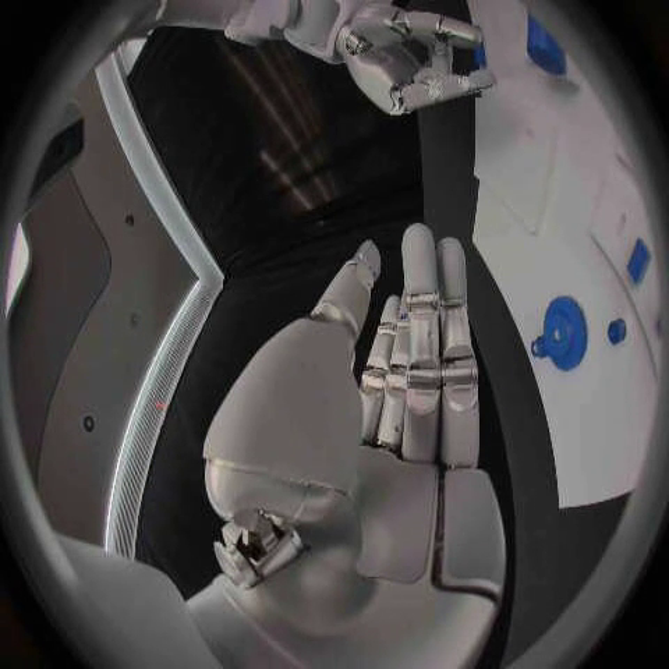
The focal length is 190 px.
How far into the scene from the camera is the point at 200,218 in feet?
4.43

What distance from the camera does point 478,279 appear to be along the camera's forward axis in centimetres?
32.3

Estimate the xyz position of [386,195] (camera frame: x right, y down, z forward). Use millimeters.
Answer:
(305, -693, 1043)

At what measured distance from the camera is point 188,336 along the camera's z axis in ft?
4.58

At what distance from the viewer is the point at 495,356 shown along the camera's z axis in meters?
0.28

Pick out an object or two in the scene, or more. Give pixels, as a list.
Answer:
- small blue peg (616, 333)

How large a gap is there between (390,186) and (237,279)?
1461 mm

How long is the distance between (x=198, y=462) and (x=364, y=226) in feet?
5.46

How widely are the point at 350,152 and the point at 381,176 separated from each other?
8.33 inches

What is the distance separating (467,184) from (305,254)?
4.007 feet

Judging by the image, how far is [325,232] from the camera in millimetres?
1315

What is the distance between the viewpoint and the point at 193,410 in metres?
1.09

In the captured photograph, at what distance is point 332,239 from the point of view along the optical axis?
1336 mm

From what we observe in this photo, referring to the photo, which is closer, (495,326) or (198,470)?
(495,326)

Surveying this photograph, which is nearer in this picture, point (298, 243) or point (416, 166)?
point (416, 166)

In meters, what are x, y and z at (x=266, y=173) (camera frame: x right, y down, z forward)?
(-0.475, -0.869, 1.056)

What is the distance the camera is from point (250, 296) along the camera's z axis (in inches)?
55.58

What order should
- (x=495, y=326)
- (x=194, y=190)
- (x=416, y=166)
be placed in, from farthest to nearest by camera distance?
1. (x=194, y=190)
2. (x=416, y=166)
3. (x=495, y=326)
